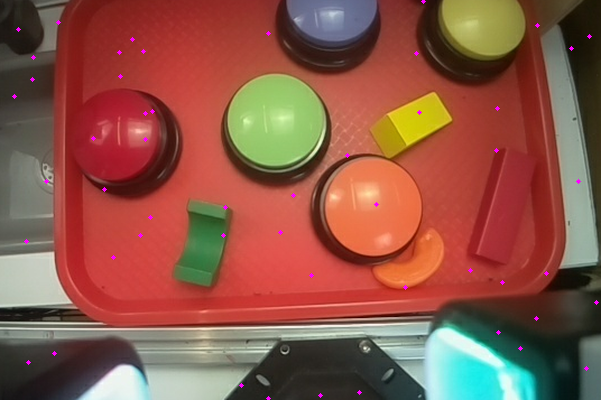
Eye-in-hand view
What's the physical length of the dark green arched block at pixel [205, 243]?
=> 0.060 m.
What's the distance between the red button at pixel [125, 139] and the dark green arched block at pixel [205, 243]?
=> 0.096 m.
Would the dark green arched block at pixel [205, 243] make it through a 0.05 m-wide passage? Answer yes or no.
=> Yes.
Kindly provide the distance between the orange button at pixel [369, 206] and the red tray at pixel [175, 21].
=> 0.228 m.
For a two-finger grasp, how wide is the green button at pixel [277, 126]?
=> 0.077 m.
